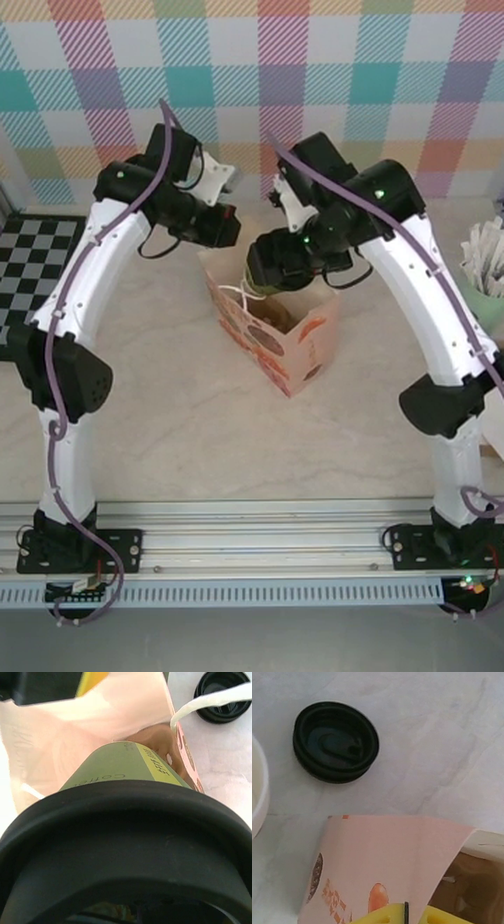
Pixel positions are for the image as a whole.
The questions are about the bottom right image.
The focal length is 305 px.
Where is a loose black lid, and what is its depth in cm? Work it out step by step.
Pixel: (335, 741)
Edge pixels: (297, 717), (370, 766)
Apparent size = sqrt((370 - 297)^2 + (766 - 717)^2) = 88 px
Actual size: about 8.8 cm
Distance = focal length * actual size / apparent size = 305 * 8.8 / 88 = 30.5 cm
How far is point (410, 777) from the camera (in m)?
0.380
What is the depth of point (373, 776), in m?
0.363
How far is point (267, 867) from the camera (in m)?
0.306
